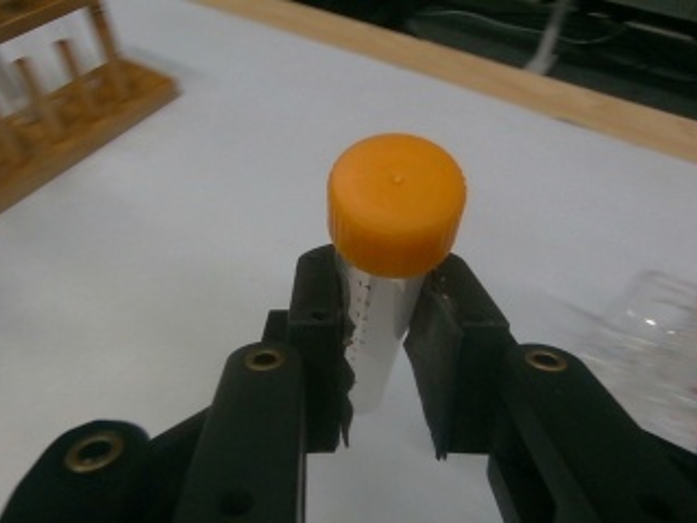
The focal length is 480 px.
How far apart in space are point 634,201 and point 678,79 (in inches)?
66.01

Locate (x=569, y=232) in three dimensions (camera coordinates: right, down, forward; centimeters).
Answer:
(14.1, -1.9, 30.8)

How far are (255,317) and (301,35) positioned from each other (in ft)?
1.171

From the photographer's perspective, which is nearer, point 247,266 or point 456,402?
point 456,402

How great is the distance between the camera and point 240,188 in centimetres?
32.0

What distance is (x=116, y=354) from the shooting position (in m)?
0.238

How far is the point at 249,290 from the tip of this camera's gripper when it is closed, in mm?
166

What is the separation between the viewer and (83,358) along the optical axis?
236 mm

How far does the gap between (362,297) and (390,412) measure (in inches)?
6.52

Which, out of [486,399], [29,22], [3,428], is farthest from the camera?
[29,22]

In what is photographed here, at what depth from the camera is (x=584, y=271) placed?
11.32 inches

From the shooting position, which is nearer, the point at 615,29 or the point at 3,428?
the point at 3,428

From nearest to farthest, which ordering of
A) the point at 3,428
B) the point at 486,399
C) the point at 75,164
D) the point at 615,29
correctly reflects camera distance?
the point at 486,399, the point at 3,428, the point at 75,164, the point at 615,29

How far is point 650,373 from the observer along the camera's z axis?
245mm

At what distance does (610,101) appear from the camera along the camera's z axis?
0.443 metres

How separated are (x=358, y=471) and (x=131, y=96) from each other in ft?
1.035

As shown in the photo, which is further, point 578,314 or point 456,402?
point 578,314

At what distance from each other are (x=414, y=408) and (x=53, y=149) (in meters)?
0.290

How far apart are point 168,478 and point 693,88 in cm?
200.6

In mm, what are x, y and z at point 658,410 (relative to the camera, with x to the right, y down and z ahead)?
(144, 69, 224)

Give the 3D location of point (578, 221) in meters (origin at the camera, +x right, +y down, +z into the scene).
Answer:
(0.150, -0.026, 0.315)

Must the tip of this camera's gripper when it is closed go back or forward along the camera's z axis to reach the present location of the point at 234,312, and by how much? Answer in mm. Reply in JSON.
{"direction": "forward", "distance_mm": 145}

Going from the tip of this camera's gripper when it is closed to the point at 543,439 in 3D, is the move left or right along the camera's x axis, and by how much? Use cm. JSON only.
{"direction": "right", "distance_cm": 1.9}

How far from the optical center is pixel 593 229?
1.015 feet

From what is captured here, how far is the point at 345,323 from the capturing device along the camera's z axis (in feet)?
0.275

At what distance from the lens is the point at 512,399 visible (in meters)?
0.067

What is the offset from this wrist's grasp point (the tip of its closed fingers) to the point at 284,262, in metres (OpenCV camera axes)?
(-0.043, -0.006, 0.169)
